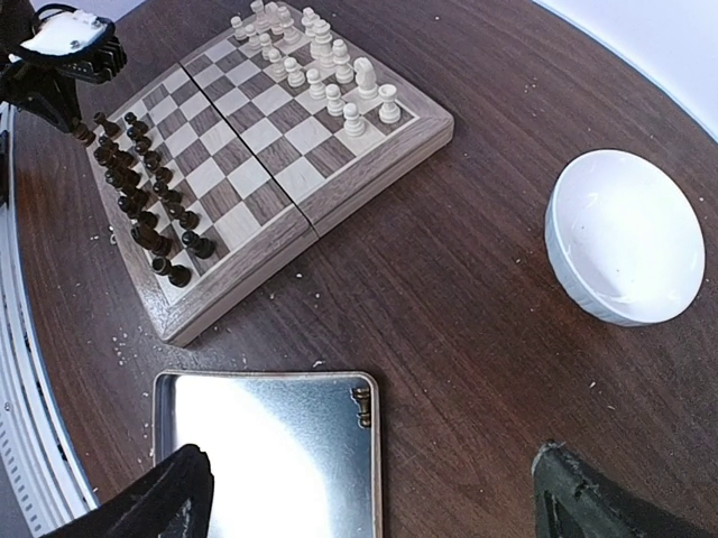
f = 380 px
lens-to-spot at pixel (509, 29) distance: 351 mm.
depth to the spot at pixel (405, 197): 292 mm.
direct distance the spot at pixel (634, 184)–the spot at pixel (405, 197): 174 mm.
